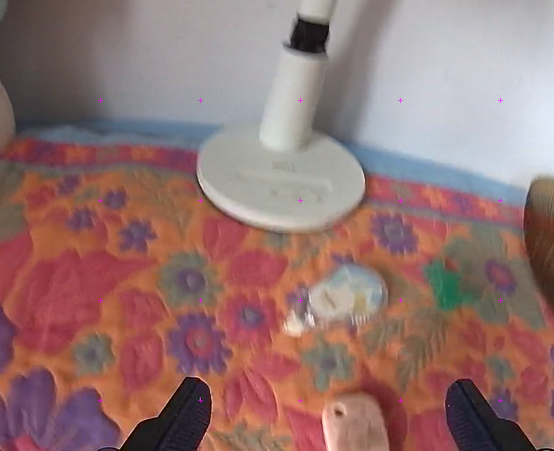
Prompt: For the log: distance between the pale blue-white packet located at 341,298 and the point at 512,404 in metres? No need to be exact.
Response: Estimated: 0.14 m.

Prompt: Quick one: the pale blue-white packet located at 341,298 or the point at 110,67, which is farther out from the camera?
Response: The point at 110,67, I'd say.

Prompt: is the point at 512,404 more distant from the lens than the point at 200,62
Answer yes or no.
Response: no

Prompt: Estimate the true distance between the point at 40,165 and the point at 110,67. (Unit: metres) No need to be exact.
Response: Best guess: 0.14 m.

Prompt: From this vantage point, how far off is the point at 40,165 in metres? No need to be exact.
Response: About 0.29 m from the camera.

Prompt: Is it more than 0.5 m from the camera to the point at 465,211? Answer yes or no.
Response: no

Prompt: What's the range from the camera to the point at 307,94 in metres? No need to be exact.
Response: Around 0.31 m.

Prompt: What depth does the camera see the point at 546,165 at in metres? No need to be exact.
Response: Maybe 0.43 m.

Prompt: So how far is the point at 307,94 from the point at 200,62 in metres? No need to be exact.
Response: I get 0.14 m.

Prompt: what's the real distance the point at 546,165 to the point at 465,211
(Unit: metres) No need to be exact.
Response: 0.23 m or so.

